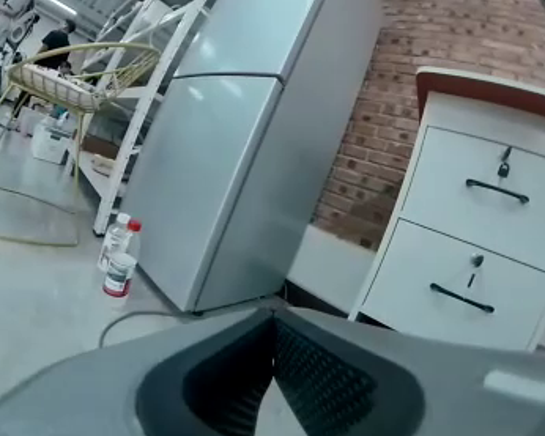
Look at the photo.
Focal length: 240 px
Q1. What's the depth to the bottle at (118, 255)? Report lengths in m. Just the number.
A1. 0.517

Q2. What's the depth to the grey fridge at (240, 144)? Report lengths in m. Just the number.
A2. 0.542

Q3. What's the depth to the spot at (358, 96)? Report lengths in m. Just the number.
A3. 1.018

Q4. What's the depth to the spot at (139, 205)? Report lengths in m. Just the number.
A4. 0.747

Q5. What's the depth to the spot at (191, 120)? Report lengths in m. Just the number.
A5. 0.653

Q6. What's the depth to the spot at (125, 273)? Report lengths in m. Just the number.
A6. 0.515

